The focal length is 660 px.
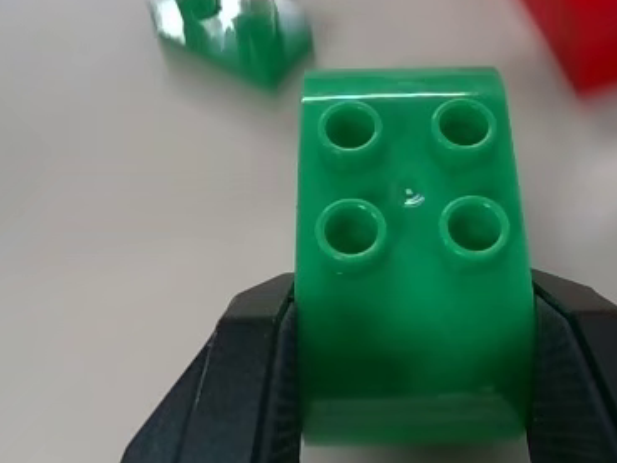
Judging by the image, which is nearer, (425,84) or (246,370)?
(246,370)

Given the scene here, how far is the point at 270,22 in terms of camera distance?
0.144m

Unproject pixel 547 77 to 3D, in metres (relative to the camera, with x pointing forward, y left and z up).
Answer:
(0.134, -0.050, 0.032)

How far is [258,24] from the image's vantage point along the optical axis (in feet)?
0.469

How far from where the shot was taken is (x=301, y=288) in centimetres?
8.5

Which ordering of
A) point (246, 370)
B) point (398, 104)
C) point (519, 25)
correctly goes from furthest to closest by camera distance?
point (519, 25) > point (398, 104) > point (246, 370)

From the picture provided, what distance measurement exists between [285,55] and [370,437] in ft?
0.285

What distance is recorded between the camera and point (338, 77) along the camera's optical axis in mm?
100

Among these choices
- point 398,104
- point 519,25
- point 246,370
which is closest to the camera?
point 246,370

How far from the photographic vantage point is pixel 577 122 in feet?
0.418

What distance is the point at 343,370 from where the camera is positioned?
82 millimetres

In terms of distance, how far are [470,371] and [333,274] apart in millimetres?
21

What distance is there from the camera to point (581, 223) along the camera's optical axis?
11.5 cm

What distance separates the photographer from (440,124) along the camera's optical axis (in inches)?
3.60

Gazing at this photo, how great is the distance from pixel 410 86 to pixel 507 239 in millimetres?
29

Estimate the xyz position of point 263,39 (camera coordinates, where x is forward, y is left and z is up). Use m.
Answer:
(0.142, 0.009, 0.041)

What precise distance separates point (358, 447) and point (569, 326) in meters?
0.040

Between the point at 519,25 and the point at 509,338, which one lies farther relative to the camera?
the point at 519,25

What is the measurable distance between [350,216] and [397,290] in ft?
0.038

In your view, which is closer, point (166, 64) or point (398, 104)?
point (398, 104)

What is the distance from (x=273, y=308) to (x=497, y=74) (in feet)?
0.163

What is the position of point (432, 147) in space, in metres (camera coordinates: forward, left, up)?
(0.091, -0.017, 0.012)

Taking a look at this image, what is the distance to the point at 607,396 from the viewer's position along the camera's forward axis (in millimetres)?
62
